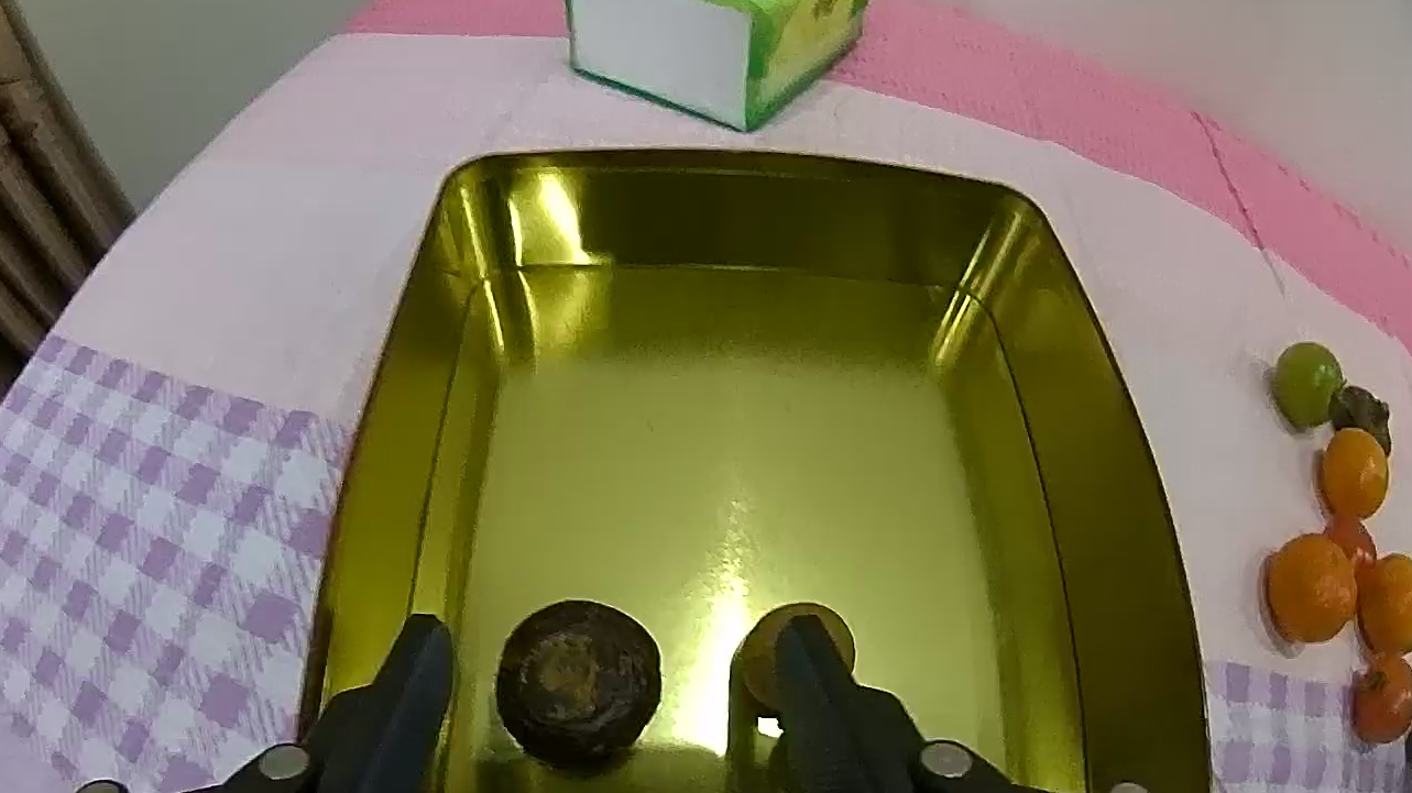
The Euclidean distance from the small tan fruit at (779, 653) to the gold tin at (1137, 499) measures 10 cm.
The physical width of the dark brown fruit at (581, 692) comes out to 3 cm.
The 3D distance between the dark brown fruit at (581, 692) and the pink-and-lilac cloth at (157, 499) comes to 15 cm.
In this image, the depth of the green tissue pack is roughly 22 cm.
